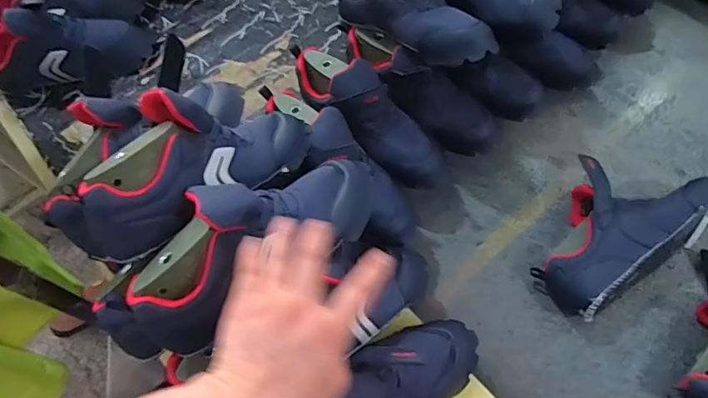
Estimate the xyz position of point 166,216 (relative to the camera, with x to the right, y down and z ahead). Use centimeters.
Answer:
(-18.0, 1.6, 47.5)

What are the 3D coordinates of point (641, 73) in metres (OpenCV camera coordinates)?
(0.484, -0.211, 0.821)

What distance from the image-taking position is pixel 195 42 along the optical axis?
0.830 m

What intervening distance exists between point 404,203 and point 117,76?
523 millimetres

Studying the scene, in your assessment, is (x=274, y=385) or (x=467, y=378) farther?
(x=467, y=378)

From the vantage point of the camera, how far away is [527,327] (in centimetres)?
62.7

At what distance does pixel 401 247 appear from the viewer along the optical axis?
1.997ft

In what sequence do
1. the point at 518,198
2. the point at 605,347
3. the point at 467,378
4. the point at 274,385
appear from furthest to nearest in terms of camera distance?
the point at 518,198 > the point at 605,347 > the point at 467,378 > the point at 274,385

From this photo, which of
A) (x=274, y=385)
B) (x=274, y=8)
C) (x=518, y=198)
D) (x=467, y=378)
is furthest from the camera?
(x=274, y=8)

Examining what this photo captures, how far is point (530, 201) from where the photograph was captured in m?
0.716

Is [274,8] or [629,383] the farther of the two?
[274,8]

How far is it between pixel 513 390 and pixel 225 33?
0.708 meters

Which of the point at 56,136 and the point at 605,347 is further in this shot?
the point at 56,136

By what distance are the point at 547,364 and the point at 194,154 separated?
1.589 feet

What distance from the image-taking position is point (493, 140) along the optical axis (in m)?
0.708

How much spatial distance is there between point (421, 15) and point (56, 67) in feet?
1.872

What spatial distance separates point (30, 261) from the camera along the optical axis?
93.3 centimetres

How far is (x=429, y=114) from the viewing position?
0.681 meters

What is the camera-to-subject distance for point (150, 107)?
0.491 metres

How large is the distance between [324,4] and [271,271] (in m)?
0.639

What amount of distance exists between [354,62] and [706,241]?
1.780ft

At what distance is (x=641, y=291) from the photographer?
2.119ft

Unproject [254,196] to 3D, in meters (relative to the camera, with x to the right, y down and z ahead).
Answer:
(-0.093, -0.002, 0.463)
